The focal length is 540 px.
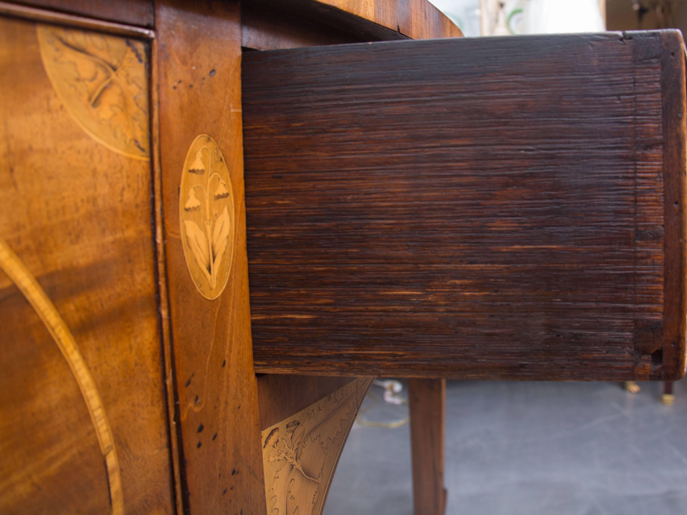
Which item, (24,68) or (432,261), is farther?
(432,261)

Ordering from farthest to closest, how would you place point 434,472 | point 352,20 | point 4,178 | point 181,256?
point 434,472, point 352,20, point 181,256, point 4,178

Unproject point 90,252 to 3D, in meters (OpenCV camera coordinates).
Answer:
(-0.12, 0.00, 0.25)

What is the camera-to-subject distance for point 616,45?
1.00 ft

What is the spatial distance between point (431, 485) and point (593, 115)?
3.16 feet

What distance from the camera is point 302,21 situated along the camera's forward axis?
1.20 ft

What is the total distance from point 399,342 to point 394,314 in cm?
2

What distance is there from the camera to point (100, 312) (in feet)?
0.84

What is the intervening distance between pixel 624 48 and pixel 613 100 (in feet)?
0.10

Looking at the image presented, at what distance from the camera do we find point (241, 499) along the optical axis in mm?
339

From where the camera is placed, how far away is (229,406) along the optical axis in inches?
12.9

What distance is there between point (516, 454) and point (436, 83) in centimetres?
128

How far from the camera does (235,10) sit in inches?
12.4

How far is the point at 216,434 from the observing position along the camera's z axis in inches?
12.5

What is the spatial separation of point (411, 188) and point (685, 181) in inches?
6.1

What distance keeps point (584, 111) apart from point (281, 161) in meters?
0.18

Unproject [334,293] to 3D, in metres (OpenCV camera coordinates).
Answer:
(-0.01, 0.02, 0.34)

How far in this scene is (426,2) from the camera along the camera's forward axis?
1.38ft

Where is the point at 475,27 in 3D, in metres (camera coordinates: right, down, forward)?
(0.31, -0.54, 1.27)

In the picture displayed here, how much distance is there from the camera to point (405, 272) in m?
0.33

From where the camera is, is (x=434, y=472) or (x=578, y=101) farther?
(x=434, y=472)

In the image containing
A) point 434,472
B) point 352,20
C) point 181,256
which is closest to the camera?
point 181,256

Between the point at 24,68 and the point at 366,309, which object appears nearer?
the point at 24,68
